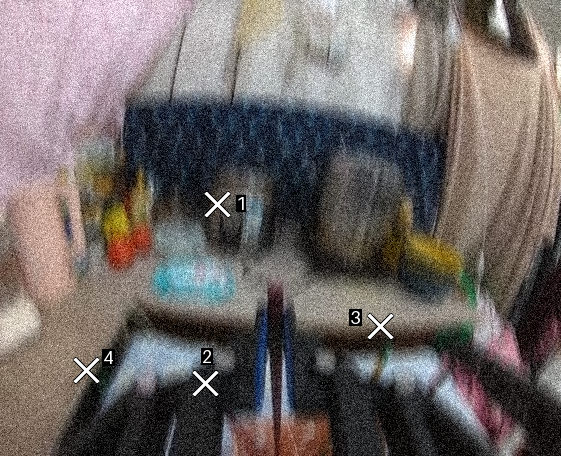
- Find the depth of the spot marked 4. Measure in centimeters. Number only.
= 27
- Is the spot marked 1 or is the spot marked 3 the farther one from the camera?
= spot marked 1
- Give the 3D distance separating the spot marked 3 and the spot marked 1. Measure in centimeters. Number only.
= 58
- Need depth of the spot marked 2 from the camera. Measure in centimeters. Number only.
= 6
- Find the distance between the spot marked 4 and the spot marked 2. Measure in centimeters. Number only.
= 40
